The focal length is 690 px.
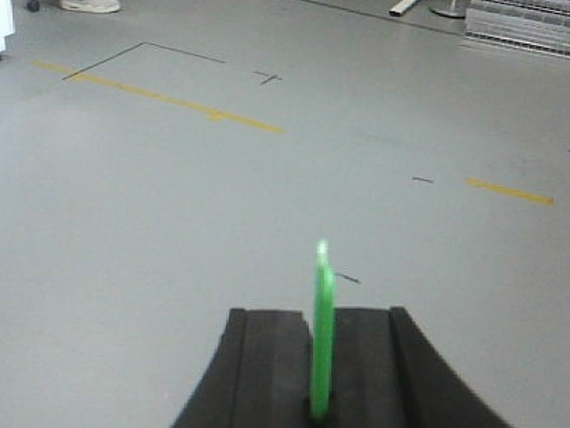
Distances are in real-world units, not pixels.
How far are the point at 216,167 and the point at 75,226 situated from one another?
508mm

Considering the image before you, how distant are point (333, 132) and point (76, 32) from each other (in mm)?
1398

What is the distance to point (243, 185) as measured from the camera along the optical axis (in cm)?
213.5

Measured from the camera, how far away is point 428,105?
109.13 inches

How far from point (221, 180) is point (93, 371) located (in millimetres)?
830

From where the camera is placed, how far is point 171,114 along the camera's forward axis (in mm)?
2518

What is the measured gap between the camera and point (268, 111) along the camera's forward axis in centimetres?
260.3

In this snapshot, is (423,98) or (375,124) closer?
(375,124)

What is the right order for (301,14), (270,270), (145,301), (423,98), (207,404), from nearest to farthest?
(207,404) → (145,301) → (270,270) → (423,98) → (301,14)

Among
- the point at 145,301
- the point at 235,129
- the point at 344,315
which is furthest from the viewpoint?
the point at 235,129

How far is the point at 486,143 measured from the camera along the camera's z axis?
2.52 m

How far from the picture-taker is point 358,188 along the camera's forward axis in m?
2.17

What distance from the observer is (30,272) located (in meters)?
1.72

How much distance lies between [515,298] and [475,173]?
65.7cm

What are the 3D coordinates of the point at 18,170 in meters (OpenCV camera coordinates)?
(-0.796, -0.133, 2.122)

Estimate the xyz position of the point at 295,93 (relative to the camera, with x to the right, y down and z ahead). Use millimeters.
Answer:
(43, -490, 2774)

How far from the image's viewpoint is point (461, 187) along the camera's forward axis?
87.56 inches

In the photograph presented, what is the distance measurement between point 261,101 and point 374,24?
4.091 feet

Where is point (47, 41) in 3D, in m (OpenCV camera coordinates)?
(-1.033, -0.755, 3.040)

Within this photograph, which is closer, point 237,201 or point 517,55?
point 237,201

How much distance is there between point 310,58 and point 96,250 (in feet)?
5.42

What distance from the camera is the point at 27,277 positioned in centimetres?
171.3

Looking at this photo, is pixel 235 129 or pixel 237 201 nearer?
pixel 237 201
